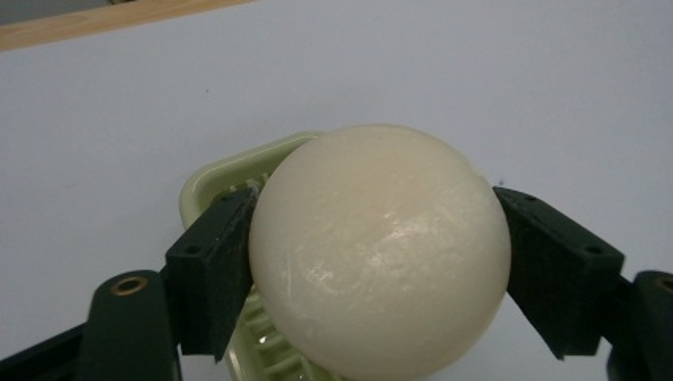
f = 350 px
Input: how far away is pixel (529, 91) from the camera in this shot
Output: I'd say 0.251 m.
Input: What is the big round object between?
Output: Two black gripper fingers.
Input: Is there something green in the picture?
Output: Yes, there is a pale green dish.
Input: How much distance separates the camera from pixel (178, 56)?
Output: Around 0.249 m.
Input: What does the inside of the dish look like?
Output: It has raised ribs or slats running across it.
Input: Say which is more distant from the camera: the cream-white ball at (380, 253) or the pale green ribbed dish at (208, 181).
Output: My answer is the pale green ribbed dish.
